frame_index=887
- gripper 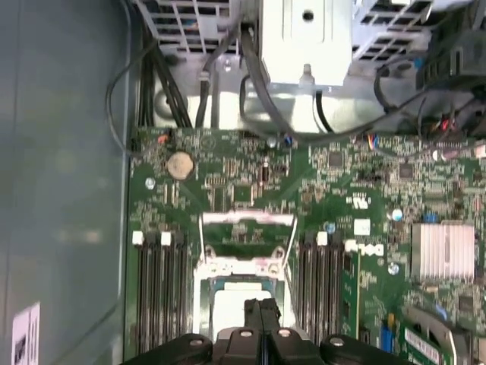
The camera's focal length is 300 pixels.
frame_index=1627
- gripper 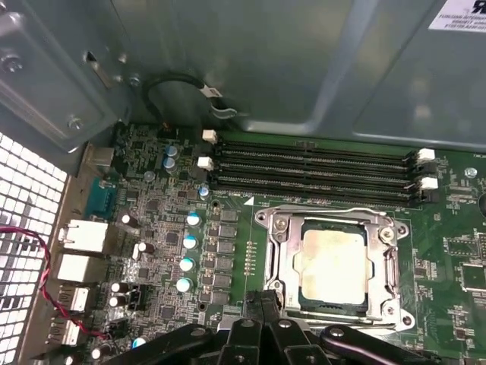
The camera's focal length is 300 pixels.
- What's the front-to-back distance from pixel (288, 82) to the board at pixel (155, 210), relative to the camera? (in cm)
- Roughly 3.4 centimeters
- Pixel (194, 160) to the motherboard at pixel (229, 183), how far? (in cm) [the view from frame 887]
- Roughly 3.3 centimeters
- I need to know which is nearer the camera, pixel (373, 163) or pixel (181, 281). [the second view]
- Pixel (181, 281)
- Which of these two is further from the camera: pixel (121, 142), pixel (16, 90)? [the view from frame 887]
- Pixel (121, 142)
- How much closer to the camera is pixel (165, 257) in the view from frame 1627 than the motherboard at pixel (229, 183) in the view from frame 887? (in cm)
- 4.1 centimeters
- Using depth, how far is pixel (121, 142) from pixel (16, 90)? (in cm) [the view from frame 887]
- Roughly 11.1 centimeters
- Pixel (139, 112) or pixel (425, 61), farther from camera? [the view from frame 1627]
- Pixel (139, 112)
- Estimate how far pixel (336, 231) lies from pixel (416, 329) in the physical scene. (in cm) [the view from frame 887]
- Roughly 8.3 centimeters
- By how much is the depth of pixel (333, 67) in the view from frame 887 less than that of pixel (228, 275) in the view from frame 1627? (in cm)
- 3.2 centimeters
